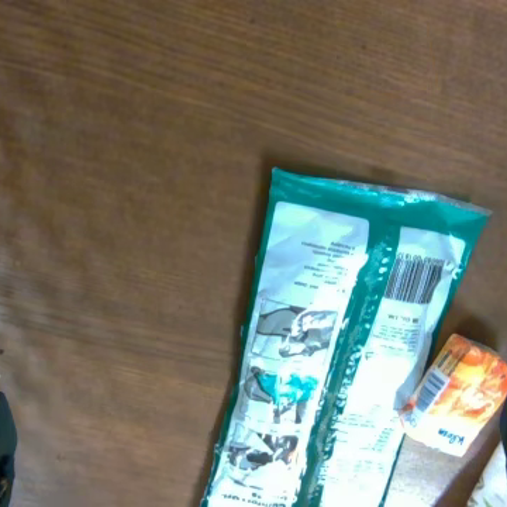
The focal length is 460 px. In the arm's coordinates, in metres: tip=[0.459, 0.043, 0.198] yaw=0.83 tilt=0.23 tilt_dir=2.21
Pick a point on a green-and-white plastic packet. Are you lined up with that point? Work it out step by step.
Green-and-white plastic packet: pixel (366, 245)
Where the gripper would land: (233, 236)
Offset right in the image ≈ 0.082 m
Offset up in the image ≈ -0.002 m
Image right, in the arm's axes = (cos(yaw), sin(yaw)) = (cos(0.83), sin(0.83)) = (0.675, 0.738)
Image up, in the arm's axes = (-sin(yaw), cos(yaw)) = (-0.738, 0.675)
Move = offset right * image right + offset up * image up = 0.082 * (0.675, 0.738) + (-0.002) * (-0.738, 0.675) = (0.057, 0.059) m
Target = tip + move = (0.459, 0.043) + (0.057, 0.059) = (0.516, 0.102) m
Length of the move = sqrt(0.057^2 + 0.059^2) = 0.082 m
Lined up (within 0.02 m)? 0.082 >= 0.02, so no
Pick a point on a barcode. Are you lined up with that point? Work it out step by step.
Barcode: pixel (417, 273)
Where the gripper would land: (233, 236)
Offset right in the image ≈ 0.117 m
Offset up in the image ≈ -0.021 m
Image right, in the arm's axes = (cos(yaw), sin(yaw)) = (cos(0.83), sin(0.83)) = (0.675, 0.738)
Image up, in the arm's axes = (-sin(yaw), cos(yaw)) = (-0.738, 0.675)
Move = offset right * image right + offset up * image up = 0.117 * (0.675, 0.738) + (-0.021) * (-0.738, 0.675) = (0.094, 0.072) m
Target = tip + move = (0.459, 0.043) + (0.094, 0.072) = (0.553, 0.115) m
Length of the move = sqrt(0.094^2 + 0.072^2) = 0.118 m
Lined up (within 0.02 m)? 0.118 >= 0.02, so no
